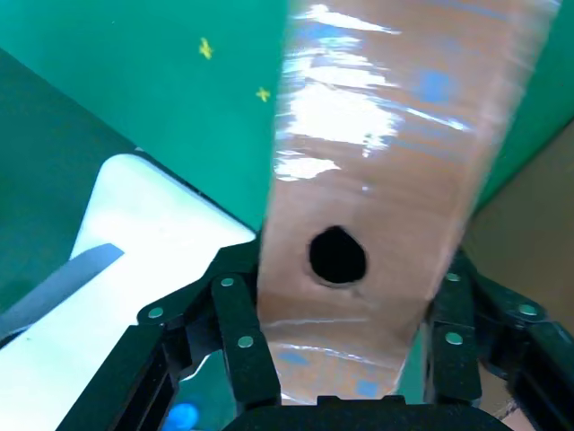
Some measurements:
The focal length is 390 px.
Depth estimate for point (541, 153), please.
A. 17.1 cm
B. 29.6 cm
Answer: B. 29.6 cm
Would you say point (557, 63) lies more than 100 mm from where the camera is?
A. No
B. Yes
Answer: B. Yes
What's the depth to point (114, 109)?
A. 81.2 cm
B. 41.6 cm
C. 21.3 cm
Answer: B. 41.6 cm
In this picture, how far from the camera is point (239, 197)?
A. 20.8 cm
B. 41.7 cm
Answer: B. 41.7 cm
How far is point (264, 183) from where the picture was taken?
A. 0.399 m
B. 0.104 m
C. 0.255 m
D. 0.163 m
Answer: A. 0.399 m
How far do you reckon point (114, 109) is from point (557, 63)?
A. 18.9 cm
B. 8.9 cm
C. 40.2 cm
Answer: C. 40.2 cm
